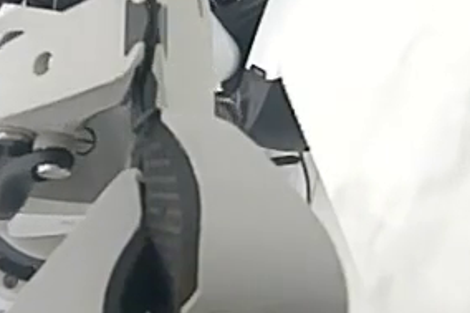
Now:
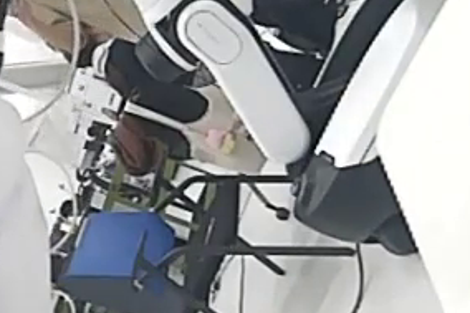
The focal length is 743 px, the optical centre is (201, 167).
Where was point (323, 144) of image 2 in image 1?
[252, 58]
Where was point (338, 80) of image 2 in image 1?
out of view
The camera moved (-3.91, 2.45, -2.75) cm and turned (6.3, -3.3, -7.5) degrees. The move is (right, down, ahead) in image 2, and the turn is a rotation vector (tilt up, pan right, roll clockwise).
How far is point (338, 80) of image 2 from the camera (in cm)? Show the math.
In image 1: out of view, so can't triangulate
Depth ≈ 164.3 cm
